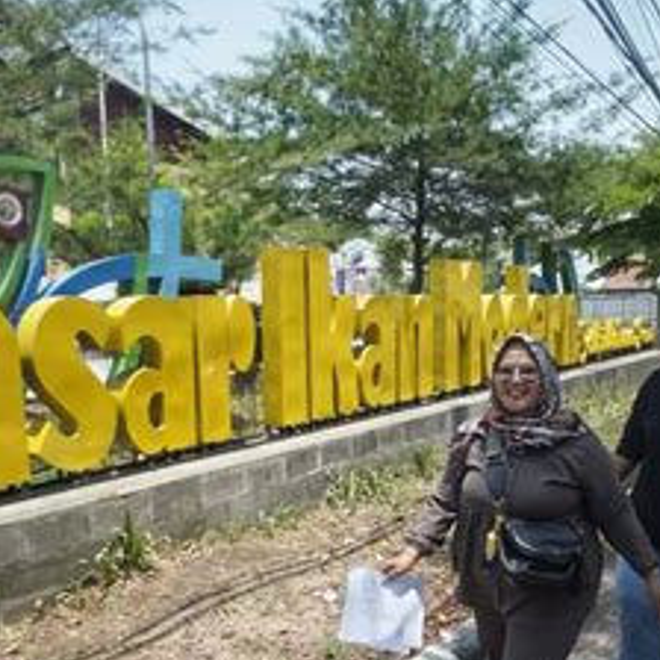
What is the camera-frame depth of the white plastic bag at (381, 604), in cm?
283.8
